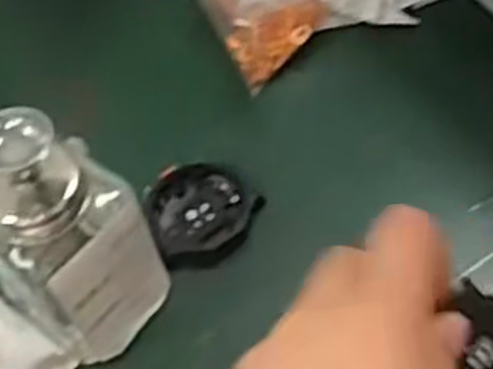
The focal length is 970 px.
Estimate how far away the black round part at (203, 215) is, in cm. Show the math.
Opposite edges: (143, 203), (264, 203)
Real size ≈ 5.6 cm
Size in pixels = 264 − 143 = 121 px
Distance = focal length × real size ÷ size in pixels = 970 × 5.6 ÷ 121 = 44.9 cm
